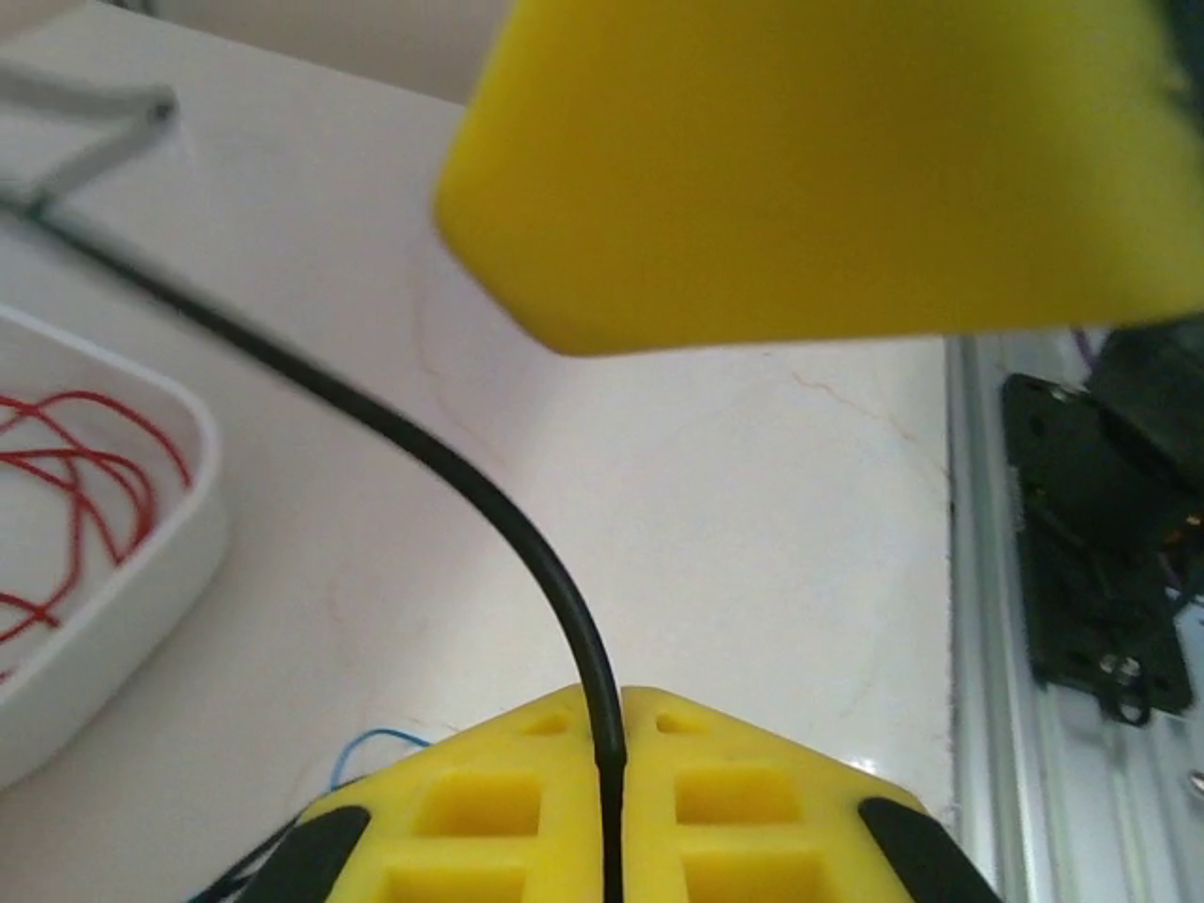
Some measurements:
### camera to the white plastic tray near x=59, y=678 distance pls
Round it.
9 in

